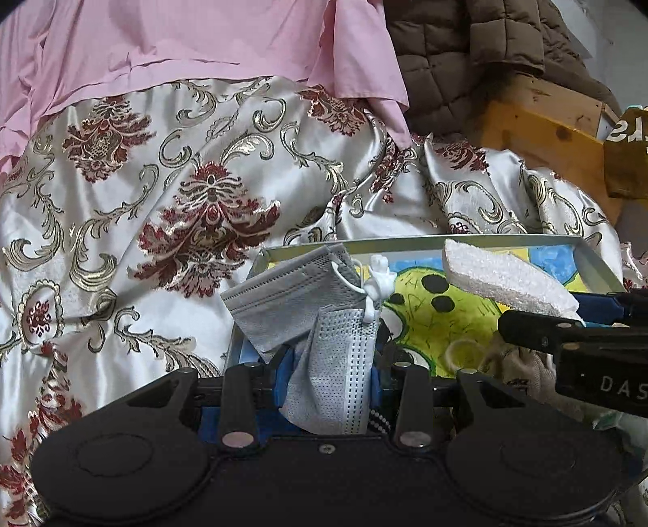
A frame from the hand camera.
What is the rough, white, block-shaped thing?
It looks like a pumice stone or a piece of white foam.
Need the closer of the grey face mask near (300, 308) and the spot at pixel (472, 166) to the camera.
the grey face mask near (300, 308)
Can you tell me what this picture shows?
A black gripper is reaching toward a colorful tray holding face masks and other small items, set against shiny white fabric with red and gold floral patterns.
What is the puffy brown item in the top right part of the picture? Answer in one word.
Jacket
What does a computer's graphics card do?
It processes and renders the images that are shown on the screen.
the depth at the spot at pixel (466, 318)?
23.1 cm
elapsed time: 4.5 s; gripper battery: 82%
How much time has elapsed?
4.5 seconds have elapsed.
